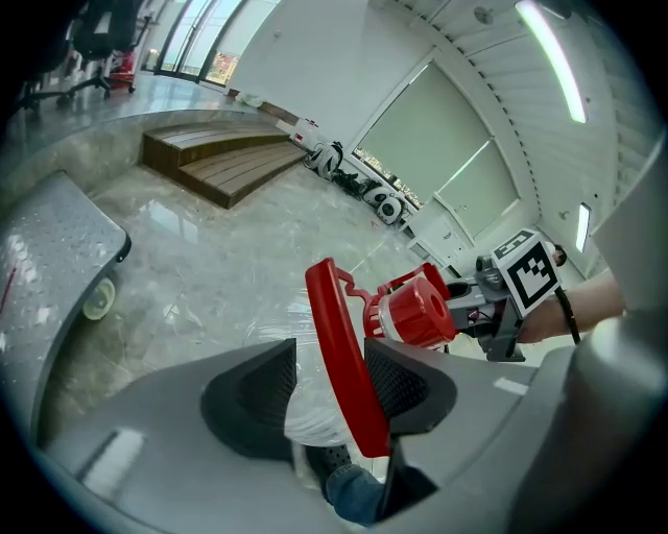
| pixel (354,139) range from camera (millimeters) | 2065 |
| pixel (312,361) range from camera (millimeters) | 518 |
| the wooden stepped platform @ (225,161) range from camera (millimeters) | 759 |
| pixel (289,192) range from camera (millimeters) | 1159 |
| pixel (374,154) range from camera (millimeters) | 2310 |
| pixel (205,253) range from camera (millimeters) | 511 |
